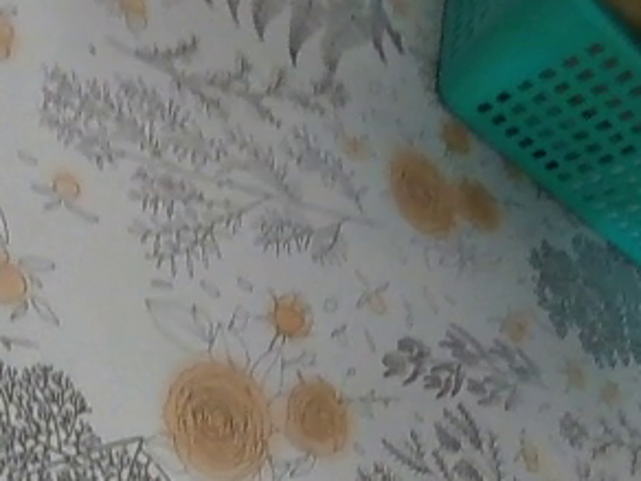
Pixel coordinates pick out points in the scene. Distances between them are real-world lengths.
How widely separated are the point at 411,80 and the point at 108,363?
24.5 cm

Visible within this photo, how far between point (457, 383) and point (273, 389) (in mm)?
99

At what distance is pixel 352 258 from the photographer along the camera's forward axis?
1.147ft

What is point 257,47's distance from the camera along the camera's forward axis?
371 mm

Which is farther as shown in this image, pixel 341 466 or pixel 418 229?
pixel 418 229

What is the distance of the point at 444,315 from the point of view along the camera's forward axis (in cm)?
37.3

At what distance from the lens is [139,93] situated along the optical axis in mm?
315

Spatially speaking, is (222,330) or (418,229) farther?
(418,229)

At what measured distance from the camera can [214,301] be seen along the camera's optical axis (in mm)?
293

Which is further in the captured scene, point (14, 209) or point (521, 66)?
point (521, 66)

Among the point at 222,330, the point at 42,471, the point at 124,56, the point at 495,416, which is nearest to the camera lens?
the point at 42,471

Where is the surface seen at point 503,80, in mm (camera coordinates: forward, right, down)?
(417, 88, -77)

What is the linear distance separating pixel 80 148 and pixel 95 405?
0.290ft

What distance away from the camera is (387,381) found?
1.084 feet

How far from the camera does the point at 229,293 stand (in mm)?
299

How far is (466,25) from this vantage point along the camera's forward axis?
0.438 meters

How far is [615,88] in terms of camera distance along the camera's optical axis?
399mm

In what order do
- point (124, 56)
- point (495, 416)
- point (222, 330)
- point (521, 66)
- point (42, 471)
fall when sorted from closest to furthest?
point (42, 471) < point (222, 330) < point (124, 56) < point (495, 416) < point (521, 66)

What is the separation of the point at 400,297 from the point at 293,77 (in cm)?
10.6

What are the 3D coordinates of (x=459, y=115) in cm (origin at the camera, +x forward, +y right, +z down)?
(44.7, 7.2, -6.4)

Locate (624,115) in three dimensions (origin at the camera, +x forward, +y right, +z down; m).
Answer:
(0.411, 0.146, -0.059)

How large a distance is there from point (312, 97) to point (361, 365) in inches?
4.91

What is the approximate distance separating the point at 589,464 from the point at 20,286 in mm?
274
